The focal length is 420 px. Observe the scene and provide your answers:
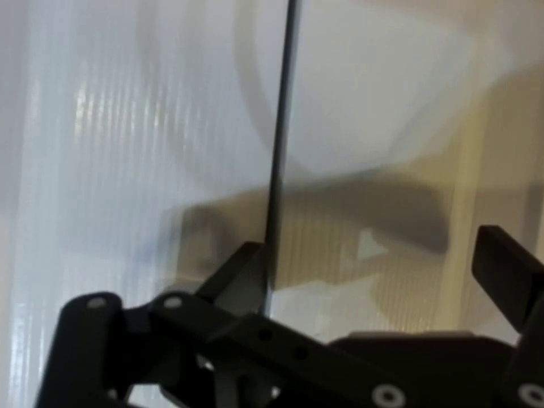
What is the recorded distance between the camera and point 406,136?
170mm

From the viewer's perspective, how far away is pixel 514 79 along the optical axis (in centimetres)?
18.1

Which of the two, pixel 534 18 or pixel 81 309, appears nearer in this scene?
pixel 81 309

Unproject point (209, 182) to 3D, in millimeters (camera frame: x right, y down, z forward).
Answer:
(-22, -8, 151)

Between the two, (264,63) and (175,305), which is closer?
(175,305)

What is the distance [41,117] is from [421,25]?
14.5 cm

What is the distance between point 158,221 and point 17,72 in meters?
0.06

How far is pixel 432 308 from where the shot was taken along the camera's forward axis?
0.594ft

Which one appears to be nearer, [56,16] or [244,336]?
[244,336]

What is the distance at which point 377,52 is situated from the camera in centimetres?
16.3

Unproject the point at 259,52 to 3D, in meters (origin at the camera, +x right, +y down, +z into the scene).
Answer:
(-0.004, -0.055, 0.151)

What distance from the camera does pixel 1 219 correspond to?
13.7 cm

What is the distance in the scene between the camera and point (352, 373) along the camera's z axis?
2.90 inches

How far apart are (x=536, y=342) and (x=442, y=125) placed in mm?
112

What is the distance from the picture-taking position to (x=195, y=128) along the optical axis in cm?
14.8

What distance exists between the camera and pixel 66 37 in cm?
13.6

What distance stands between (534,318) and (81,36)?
15.1 centimetres

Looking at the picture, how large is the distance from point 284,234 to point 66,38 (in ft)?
0.32

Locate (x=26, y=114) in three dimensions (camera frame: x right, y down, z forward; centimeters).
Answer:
(-7.8, -2.8, 13.5)

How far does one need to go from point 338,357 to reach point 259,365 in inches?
0.63

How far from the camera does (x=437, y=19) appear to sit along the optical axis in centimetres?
16.9
